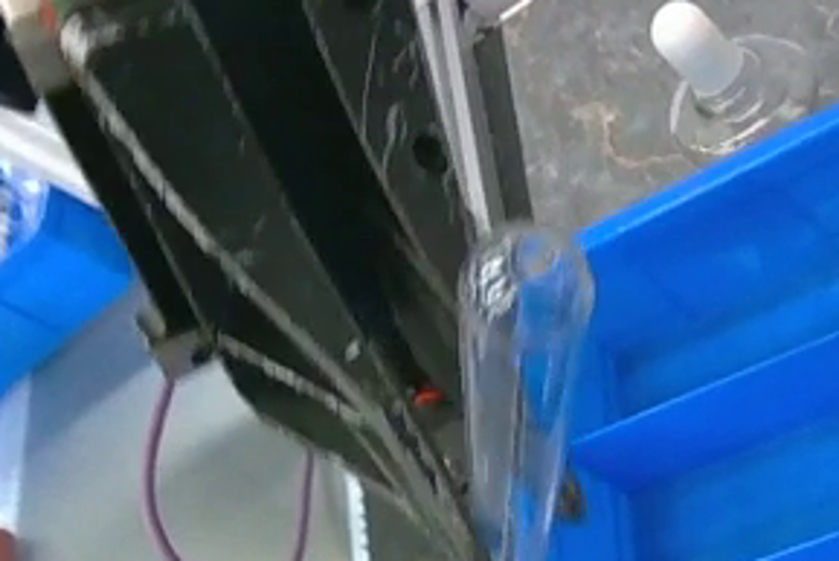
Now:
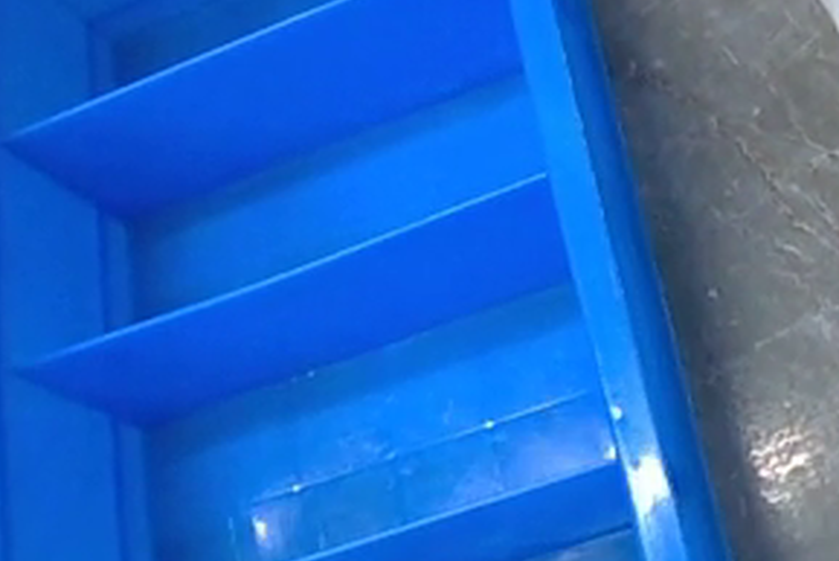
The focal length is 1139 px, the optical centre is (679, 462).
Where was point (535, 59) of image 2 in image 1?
out of view
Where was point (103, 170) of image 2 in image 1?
[621, 463]
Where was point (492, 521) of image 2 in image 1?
out of view
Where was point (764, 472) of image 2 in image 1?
out of view
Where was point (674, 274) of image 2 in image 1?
out of view
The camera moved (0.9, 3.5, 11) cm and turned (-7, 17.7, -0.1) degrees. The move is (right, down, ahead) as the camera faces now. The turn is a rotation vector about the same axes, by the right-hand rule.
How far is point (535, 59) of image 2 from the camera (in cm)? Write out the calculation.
Same point in image 1: out of view, so can't triangulate
Depth ≈ 28.3 cm
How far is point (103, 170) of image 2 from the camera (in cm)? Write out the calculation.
Same point in image 1: (621, 463)
Lens distortion: small
Without the rotation = (621, 463) rotated by (7, -17.7, 0.1) degrees = (248, 317)
Disparity in y = 317 - 170 = 147 px
Pixels from centre = 317 - 462 = -145 px
Depth = (focal length × move down - pixels from centre × move ahead) / disparity = (1139 × 3.5 - (-145) × 11) / 147 = (3986.5 - (-1595)) / 147 = 5581.5 / 147 = 38.0 cm
